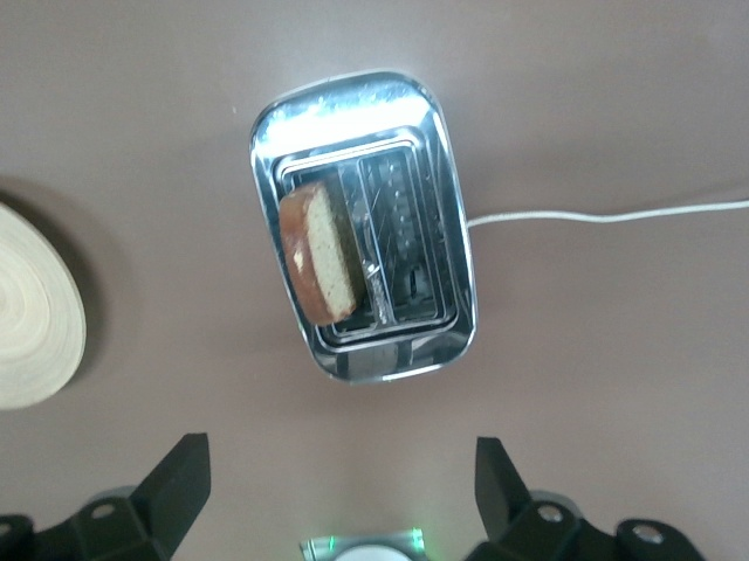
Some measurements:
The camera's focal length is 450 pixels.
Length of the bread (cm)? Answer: 10.4 centimeters
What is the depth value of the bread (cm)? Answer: 32.9 centimeters
